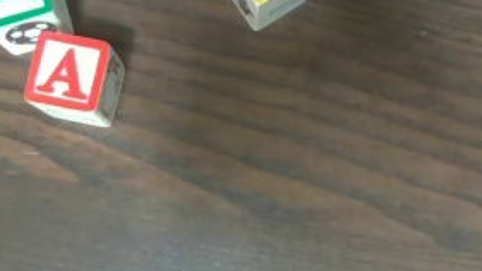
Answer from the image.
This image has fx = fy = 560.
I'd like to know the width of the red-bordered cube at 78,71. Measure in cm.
3.6 cm.

